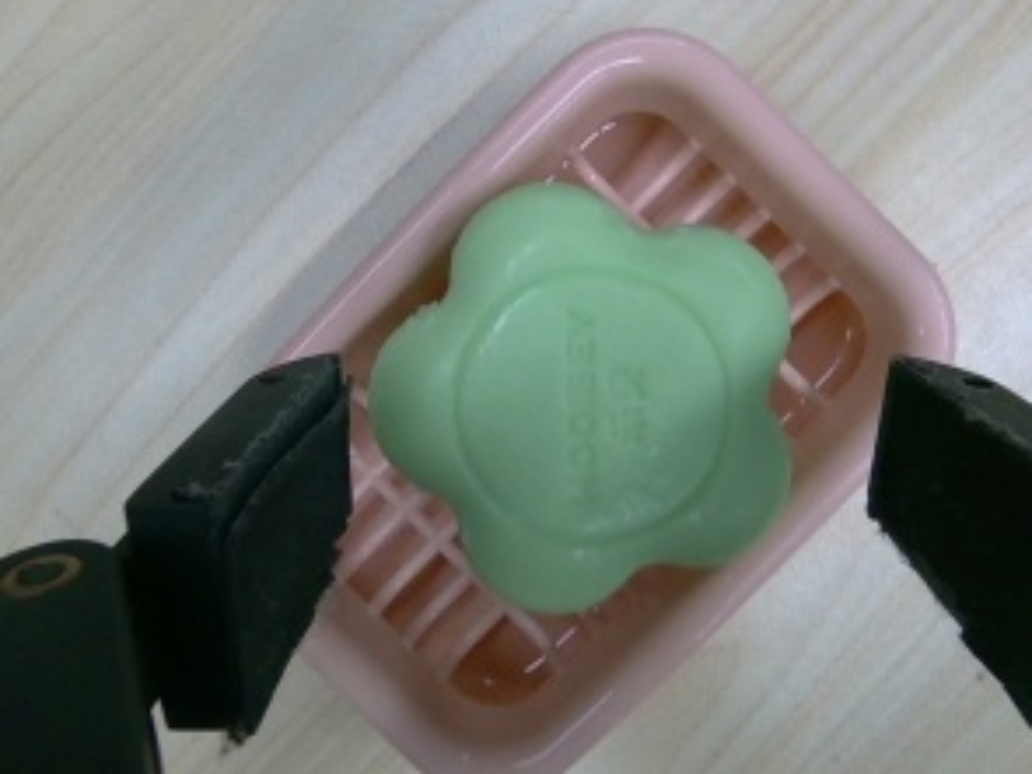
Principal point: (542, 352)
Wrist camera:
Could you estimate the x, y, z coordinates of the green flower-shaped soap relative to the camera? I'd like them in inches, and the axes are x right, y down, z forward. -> [0.1, 0.2, 4.2]
